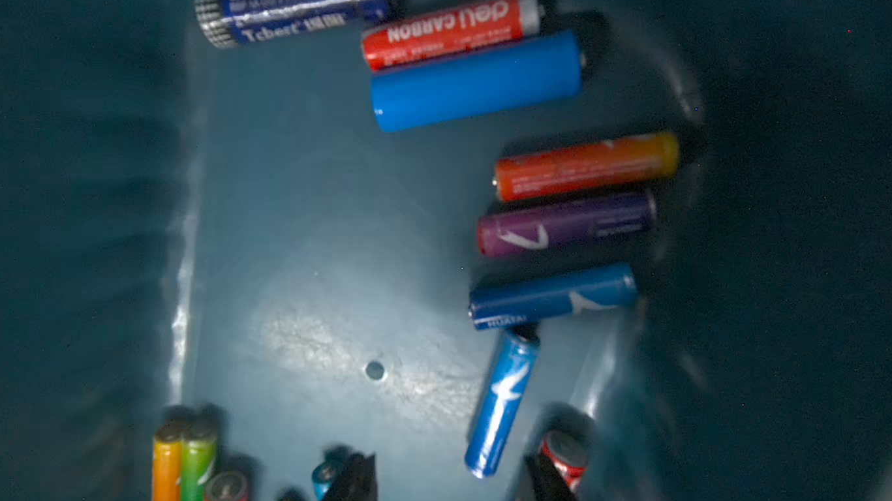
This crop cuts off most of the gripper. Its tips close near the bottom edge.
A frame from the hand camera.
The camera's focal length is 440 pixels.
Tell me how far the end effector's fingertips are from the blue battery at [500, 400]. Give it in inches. roughly 1.4 in
